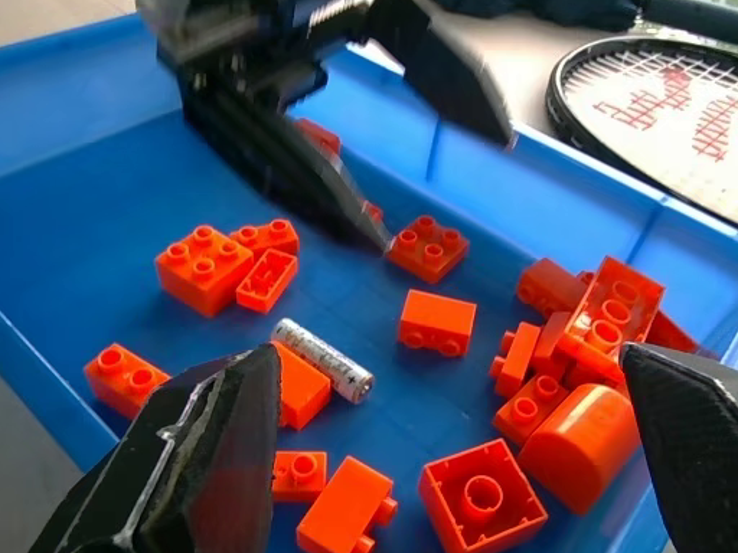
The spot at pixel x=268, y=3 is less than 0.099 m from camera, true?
no
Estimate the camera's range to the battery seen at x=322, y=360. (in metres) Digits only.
0.22
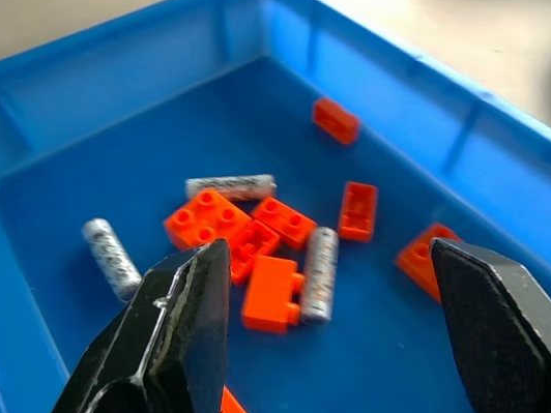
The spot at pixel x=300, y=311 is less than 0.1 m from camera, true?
no
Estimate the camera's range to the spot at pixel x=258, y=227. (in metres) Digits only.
0.20
